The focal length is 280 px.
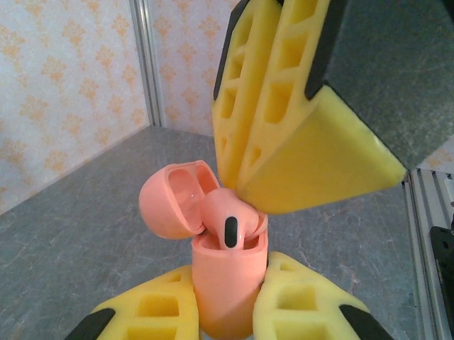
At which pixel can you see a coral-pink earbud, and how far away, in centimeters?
[230, 219], 7.4 centimeters

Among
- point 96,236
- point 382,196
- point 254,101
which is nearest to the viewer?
point 254,101

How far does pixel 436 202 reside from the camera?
1.794 ft

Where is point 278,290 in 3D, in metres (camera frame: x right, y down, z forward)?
(0.014, 0.029, 0.068)

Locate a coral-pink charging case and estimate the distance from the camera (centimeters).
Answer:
[227, 280], 7.0 centimeters

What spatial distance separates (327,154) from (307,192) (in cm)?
1.4

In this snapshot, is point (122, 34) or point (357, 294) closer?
point (357, 294)

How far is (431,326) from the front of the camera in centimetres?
35.1

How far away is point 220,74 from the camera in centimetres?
10.5

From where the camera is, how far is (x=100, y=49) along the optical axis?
0.678m

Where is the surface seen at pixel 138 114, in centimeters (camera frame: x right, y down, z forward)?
(-25.9, -17.2, 84.8)

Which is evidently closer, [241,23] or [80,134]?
[241,23]

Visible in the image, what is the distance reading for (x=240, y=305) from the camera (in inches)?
2.81

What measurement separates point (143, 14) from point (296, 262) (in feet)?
2.684

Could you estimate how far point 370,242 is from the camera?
465mm

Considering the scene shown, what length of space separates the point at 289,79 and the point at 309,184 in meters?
0.026

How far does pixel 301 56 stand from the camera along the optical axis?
6.8 cm

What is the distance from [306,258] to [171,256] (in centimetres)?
21.3

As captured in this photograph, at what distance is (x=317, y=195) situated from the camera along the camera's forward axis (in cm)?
7.2
